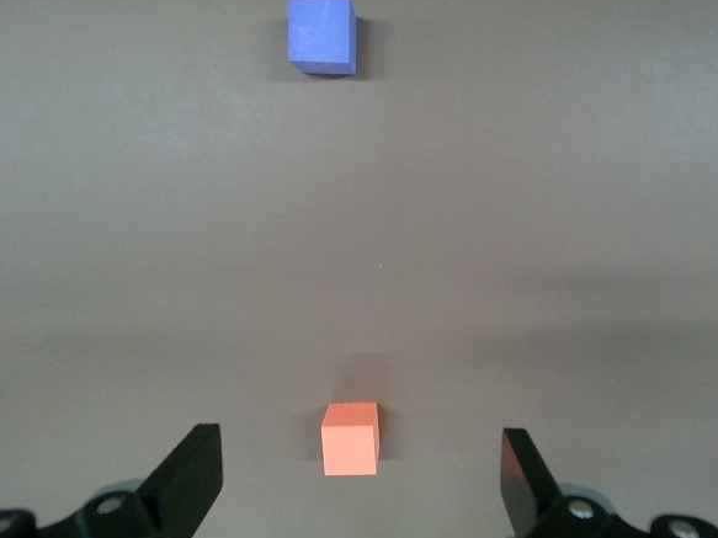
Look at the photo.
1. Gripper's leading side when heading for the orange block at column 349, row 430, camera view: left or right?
left
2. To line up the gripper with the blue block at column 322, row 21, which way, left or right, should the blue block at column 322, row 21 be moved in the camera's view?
right
